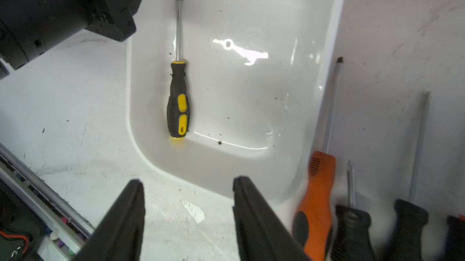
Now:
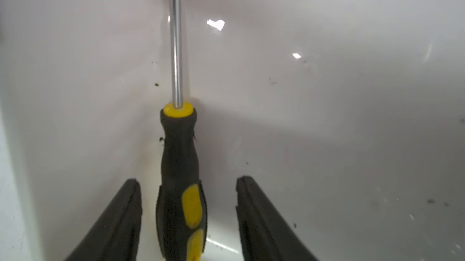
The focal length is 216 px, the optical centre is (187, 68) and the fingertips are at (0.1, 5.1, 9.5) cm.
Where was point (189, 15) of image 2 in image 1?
[184, 23]
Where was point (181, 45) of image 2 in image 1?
[180, 35]
